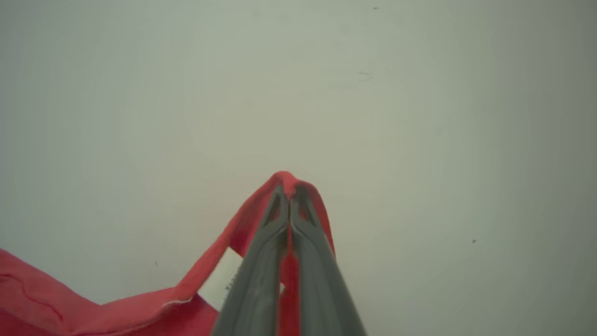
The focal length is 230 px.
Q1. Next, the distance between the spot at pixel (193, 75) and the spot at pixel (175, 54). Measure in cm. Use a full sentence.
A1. distance from the spot at pixel (193, 75) to the spot at pixel (175, 54) is roughly 6.6 cm

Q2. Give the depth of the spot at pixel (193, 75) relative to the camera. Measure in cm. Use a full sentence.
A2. In this image, the depth of the spot at pixel (193, 75) is roughly 47.3 cm.

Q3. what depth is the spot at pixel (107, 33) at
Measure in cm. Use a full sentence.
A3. The distance between the lens and the spot at pixel (107, 33) is 47.9 cm.

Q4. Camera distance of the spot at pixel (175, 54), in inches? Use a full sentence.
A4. The spot at pixel (175, 54) appears at a camera distance of 18.8 in.

